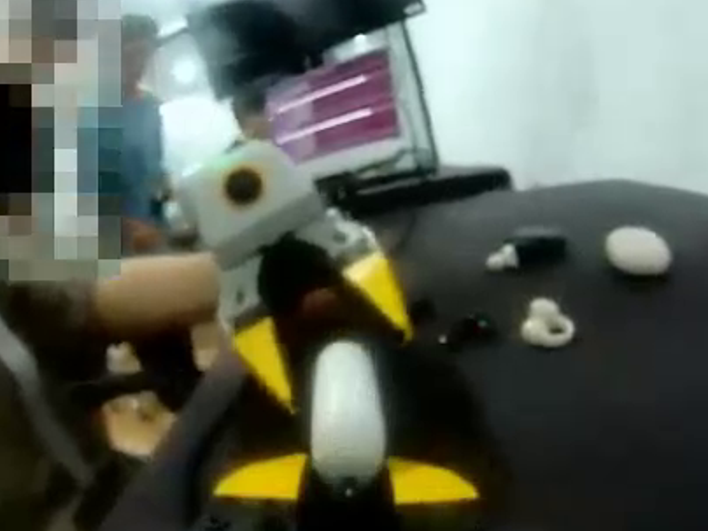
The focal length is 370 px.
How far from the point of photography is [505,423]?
0.426 ft

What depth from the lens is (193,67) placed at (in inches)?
96.37

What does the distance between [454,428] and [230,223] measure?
168mm

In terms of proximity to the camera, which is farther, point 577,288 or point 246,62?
point 246,62

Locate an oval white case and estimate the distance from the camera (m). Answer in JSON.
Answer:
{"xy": [637, 246], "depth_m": 0.212}

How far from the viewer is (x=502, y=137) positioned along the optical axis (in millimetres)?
1307

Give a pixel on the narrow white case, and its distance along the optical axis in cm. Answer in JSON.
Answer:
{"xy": [347, 410], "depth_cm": 8.5}

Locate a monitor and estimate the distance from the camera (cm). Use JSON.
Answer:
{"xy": [312, 60], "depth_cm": 80.3}

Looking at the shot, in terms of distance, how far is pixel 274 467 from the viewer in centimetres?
9.3

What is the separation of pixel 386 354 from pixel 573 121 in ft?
3.008

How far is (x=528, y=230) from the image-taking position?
0.320 m

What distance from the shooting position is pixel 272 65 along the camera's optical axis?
79.7cm

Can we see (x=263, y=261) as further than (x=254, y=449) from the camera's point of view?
Yes

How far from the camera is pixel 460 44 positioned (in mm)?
1356

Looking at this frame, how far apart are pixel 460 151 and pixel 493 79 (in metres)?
0.706

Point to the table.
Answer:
(698, 428)

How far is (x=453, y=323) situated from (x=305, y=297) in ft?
0.308

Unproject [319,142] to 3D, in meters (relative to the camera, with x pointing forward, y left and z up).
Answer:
(0.826, 0.078, 0.285)

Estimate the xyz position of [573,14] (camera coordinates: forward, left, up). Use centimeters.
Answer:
(59.6, -50.3, 58.6)

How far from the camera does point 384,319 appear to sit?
0.485 feet

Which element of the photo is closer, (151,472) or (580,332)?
(151,472)
